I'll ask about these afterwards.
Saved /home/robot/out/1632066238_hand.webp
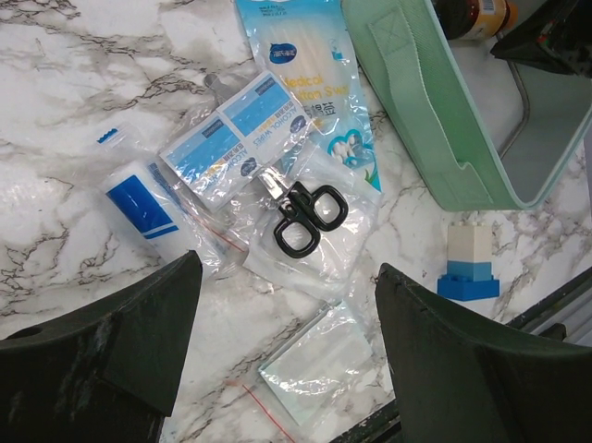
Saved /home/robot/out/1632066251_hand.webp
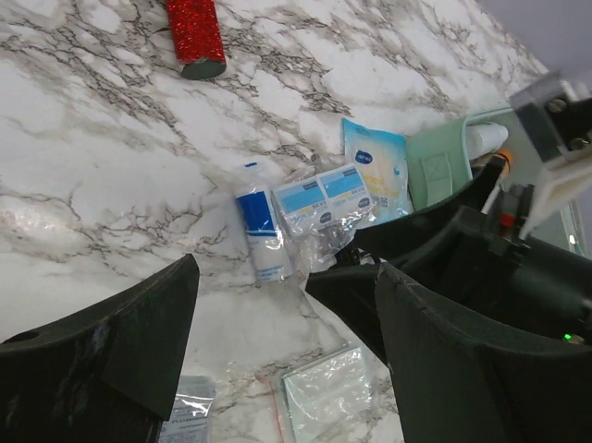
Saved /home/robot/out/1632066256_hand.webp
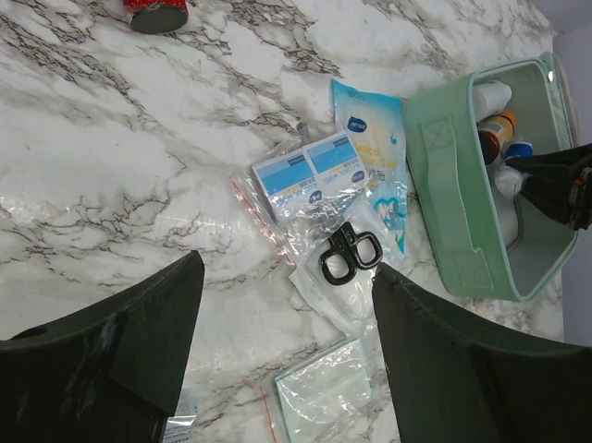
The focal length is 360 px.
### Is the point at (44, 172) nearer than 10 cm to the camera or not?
no

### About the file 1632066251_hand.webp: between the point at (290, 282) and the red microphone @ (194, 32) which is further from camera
the point at (290, 282)

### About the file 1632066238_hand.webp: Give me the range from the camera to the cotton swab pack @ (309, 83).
28.2 cm

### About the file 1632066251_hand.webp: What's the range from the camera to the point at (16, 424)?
6.0 cm

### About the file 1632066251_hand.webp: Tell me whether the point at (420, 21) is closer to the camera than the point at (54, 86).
no

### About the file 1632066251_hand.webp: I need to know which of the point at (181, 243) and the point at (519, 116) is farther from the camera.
the point at (181, 243)

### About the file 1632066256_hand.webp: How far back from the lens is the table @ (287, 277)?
30.7 cm

